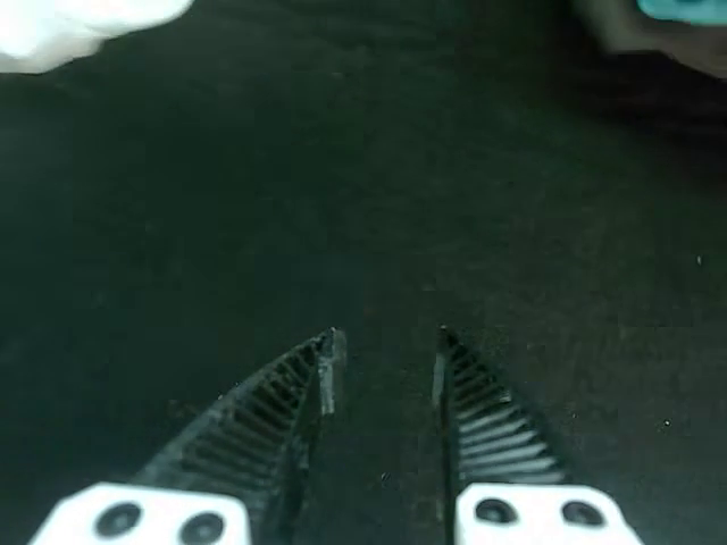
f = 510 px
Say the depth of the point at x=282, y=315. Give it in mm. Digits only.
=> 187
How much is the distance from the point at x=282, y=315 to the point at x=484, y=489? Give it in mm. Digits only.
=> 120
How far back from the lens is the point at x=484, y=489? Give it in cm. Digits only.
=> 7.8
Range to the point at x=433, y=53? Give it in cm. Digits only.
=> 17.2
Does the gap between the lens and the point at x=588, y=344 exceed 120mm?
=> yes
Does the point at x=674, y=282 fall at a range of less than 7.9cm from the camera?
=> no
